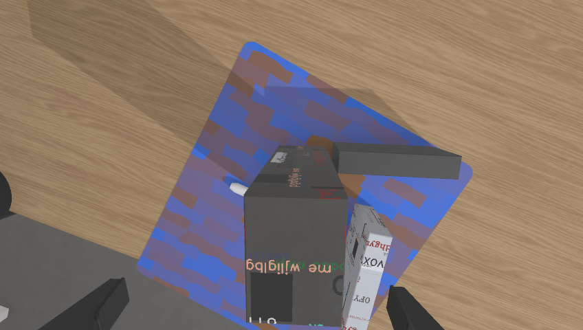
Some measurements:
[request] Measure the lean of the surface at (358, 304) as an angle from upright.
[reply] About 90 degrees
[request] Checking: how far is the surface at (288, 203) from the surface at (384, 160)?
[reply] About 16 centimeters
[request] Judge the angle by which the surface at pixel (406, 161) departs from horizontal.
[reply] About 0 degrees
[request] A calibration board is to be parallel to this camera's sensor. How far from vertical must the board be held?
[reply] About 78 degrees
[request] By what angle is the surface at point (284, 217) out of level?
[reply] About 0 degrees
